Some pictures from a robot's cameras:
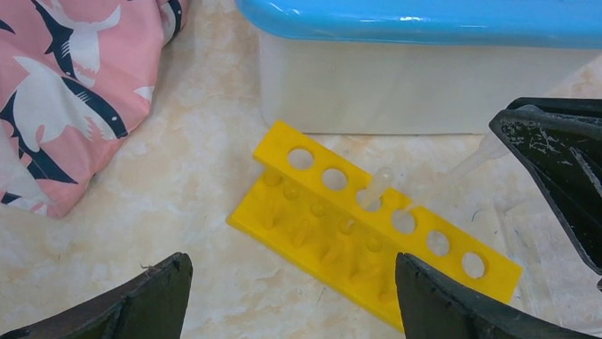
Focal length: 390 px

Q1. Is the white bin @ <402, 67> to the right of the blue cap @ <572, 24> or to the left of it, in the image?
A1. Left

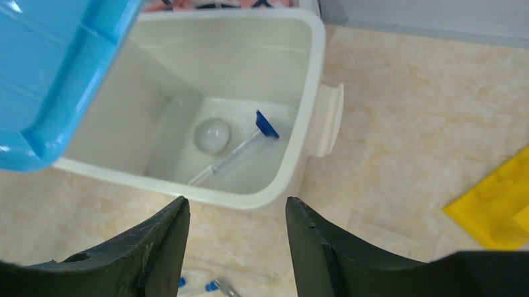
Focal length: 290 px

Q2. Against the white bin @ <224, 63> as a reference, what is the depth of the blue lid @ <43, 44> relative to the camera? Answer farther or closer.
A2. Closer

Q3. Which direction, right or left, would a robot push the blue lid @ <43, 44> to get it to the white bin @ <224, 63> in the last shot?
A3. Right

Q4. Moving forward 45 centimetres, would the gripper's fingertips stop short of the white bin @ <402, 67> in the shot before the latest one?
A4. No

